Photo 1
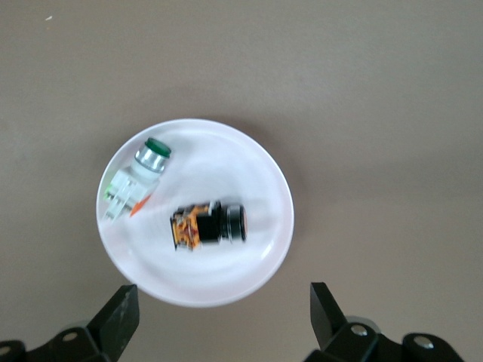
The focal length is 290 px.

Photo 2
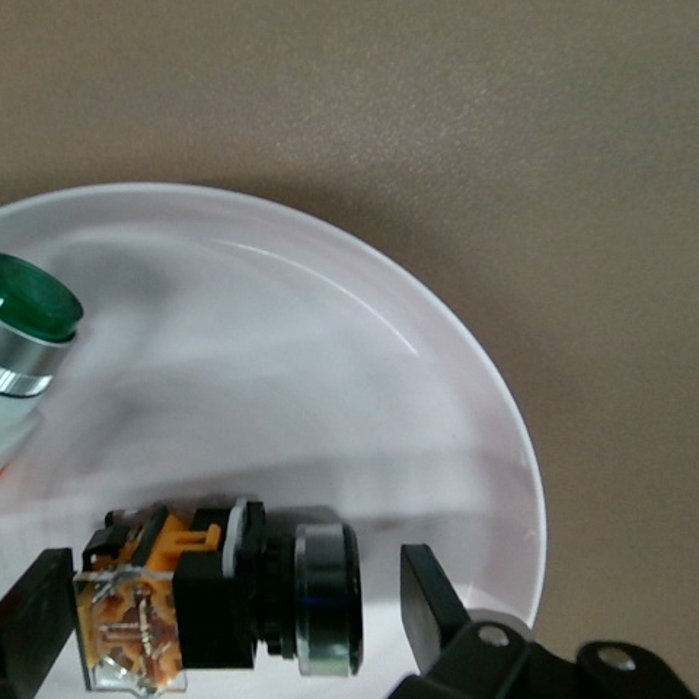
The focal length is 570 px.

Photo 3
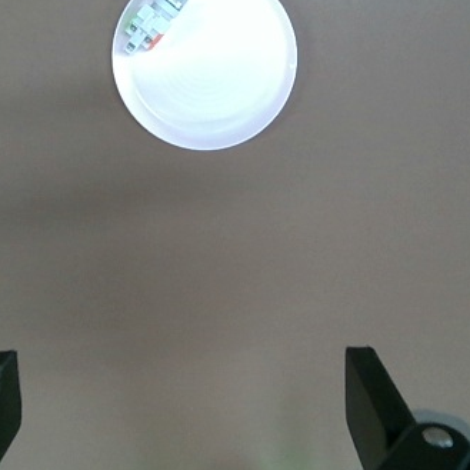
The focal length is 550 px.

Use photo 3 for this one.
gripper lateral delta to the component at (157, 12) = 4.4 cm left
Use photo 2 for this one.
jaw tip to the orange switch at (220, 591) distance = 3.8 cm
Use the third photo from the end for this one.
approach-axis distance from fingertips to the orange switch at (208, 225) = 10.1 cm
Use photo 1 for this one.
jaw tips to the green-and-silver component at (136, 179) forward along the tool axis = 9.4 cm
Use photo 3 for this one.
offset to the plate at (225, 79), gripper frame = 2.1 cm right / 9.3 cm up / 41.8 cm forward
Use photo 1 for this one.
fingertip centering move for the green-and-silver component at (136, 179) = 8.0 cm left / 5.1 cm up
